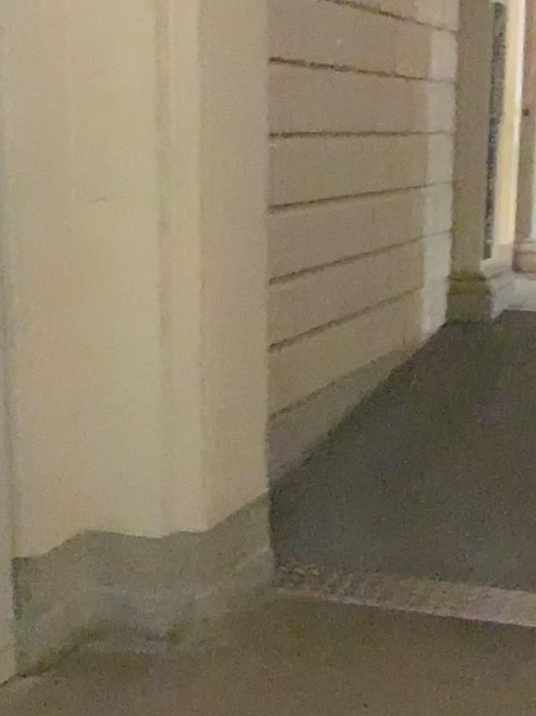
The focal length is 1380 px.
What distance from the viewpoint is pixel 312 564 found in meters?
4.65

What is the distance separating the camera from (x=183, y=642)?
4001 millimetres

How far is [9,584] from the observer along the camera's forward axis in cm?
380

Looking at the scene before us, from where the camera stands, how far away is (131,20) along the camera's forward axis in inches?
150

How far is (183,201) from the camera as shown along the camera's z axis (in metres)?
3.85

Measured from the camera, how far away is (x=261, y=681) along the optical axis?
378cm

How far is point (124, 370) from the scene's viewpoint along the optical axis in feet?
13.0
